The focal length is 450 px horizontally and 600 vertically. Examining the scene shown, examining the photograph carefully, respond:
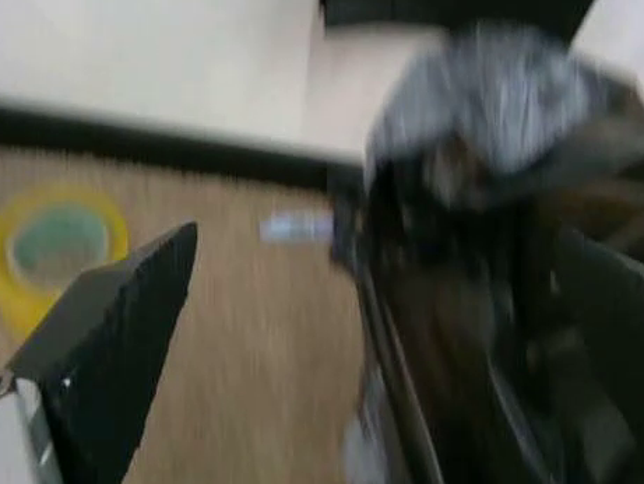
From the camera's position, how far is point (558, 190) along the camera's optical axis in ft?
0.746

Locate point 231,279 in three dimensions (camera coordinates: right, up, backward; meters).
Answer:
(-0.104, -0.032, -0.525)

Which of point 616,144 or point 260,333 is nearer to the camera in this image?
point 616,144

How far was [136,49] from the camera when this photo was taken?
48.6cm

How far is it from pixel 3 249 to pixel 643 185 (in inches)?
19.38

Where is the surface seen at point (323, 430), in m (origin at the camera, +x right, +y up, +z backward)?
(0.002, -0.147, -0.470)

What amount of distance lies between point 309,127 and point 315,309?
0.573 ft

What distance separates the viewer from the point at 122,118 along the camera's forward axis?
0.531 meters

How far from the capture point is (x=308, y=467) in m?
0.445

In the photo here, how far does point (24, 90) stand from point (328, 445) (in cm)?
43.2

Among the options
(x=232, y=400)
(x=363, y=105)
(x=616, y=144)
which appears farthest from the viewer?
(x=363, y=105)

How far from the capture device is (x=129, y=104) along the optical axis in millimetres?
521

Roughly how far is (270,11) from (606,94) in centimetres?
34.9

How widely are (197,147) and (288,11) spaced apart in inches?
6.75

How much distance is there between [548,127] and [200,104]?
410 mm

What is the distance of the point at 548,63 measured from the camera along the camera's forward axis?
23.2 cm

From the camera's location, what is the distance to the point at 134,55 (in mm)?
488

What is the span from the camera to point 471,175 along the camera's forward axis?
9.46 inches

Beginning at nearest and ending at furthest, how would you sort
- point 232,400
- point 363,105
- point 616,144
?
point 616,144 → point 232,400 → point 363,105

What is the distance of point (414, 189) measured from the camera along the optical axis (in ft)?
0.850

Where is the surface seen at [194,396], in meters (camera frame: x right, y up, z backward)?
(-0.124, -0.114, -0.446)

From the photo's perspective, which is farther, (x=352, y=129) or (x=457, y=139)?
(x=352, y=129)

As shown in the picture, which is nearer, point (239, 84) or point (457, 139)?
point (457, 139)
